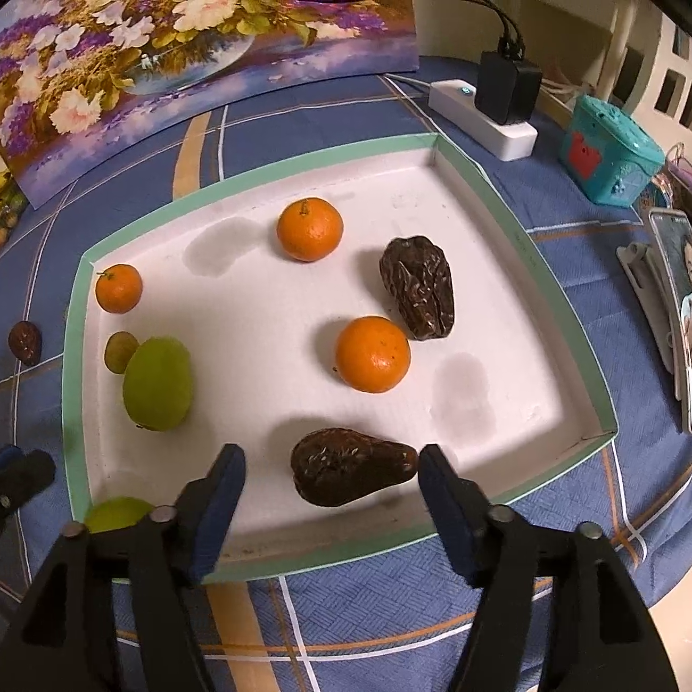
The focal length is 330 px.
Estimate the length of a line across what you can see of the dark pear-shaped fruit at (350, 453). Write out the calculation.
True span: about 3.0 cm
Opposite edges: (342, 427), (365, 496)
Apparent span = sqrt((365 - 342)^2 + (496 - 427)^2) = 73 px
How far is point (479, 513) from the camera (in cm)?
7.3
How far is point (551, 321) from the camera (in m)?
0.152
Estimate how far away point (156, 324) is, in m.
0.191
